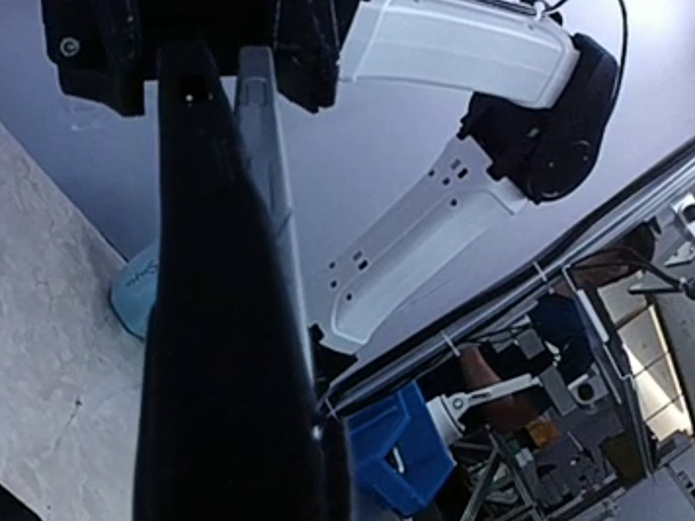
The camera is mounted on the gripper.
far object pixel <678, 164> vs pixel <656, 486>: pixel <656, 486>
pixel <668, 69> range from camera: 78 centimetres
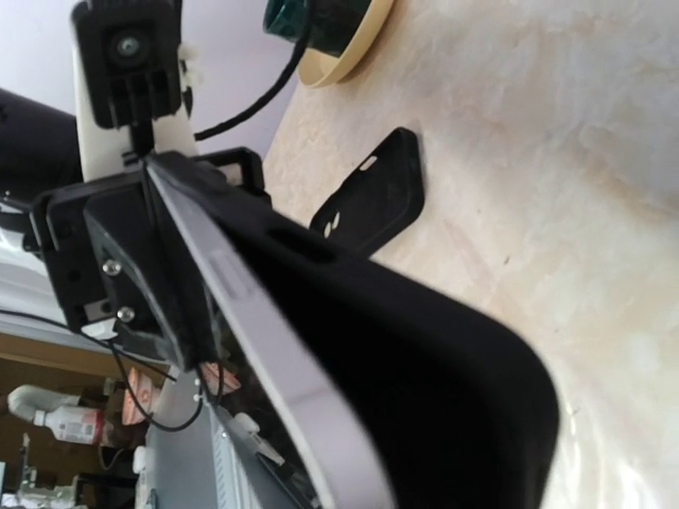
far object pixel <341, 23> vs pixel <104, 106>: pixel <341, 23>
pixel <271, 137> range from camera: 76 centimetres
